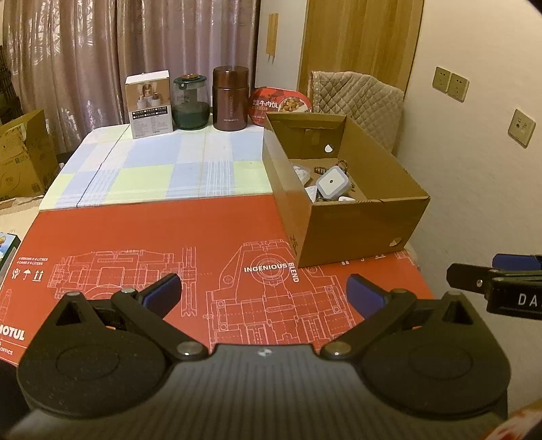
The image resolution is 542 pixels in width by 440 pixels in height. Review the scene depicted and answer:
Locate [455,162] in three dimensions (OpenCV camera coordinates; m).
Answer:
(0.694, -0.189, 0.713)

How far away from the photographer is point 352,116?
2.809ft

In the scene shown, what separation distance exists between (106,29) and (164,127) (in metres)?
1.14

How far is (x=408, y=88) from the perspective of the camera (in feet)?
2.85

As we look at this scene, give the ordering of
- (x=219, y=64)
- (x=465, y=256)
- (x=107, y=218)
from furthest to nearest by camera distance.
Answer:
(x=219, y=64) > (x=465, y=256) > (x=107, y=218)

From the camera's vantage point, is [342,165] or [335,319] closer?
[335,319]

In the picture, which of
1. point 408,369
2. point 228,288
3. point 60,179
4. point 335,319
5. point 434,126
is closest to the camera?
point 408,369

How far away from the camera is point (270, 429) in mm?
35

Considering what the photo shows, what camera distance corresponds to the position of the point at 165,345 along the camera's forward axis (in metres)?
0.06

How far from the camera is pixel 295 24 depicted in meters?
0.73

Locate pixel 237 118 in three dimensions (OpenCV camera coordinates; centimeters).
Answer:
(-8.1, -29.4, 73.3)

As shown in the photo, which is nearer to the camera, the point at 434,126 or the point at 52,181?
the point at 434,126

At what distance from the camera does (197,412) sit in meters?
0.04

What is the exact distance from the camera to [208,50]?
1.29m

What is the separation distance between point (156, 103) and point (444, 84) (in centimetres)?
100.0

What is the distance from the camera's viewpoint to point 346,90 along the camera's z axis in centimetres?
79.6

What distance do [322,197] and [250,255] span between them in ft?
0.68

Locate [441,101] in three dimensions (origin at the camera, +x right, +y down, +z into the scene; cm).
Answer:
(67.0, -42.7, 71.2)

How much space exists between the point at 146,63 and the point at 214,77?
970 mm

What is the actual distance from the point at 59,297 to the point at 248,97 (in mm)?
740

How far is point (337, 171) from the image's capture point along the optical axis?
1.668ft

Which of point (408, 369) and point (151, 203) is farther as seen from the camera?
point (151, 203)

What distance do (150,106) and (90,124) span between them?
123.2 cm
